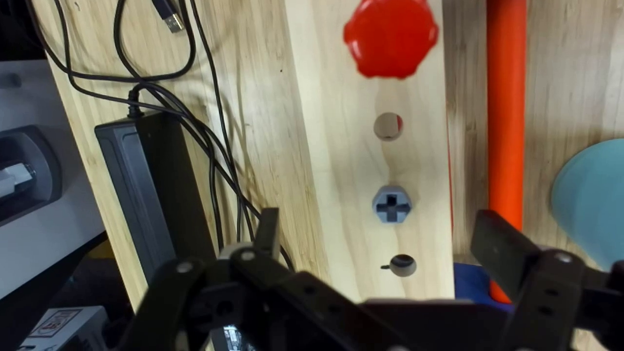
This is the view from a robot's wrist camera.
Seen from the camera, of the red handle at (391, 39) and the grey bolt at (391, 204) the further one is the grey bolt.
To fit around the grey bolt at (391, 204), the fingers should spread 2 cm.
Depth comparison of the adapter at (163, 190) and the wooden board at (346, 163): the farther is the adapter.
